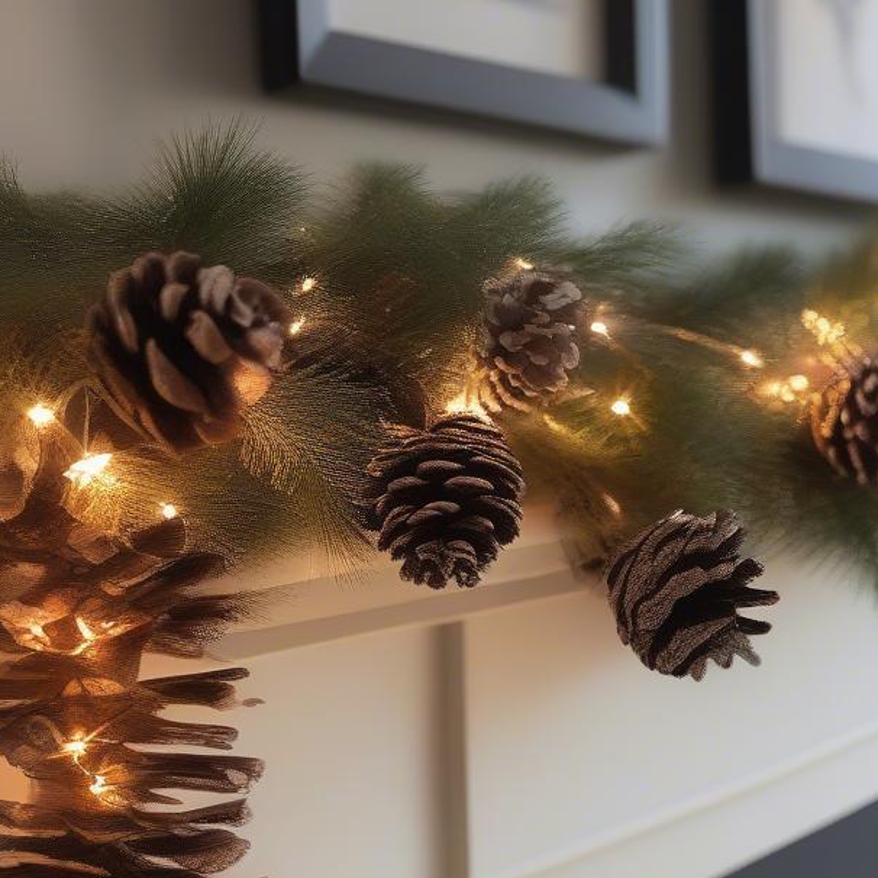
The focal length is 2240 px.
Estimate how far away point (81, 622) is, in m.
0.89
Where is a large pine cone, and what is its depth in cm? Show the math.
Position in the image: (186, 346)
Edge pixels: (89, 316), (274, 374)
Size in pixels = √((274 - 89)² + (374 - 316)²) = 194 px
Actual size ≈ 7.3 cm
Distance from the camera = focal length · actual size / size in pixels = 2240 · 7.3 / 194 = 84.3 cm
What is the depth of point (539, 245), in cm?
105.2
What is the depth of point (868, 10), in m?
1.48
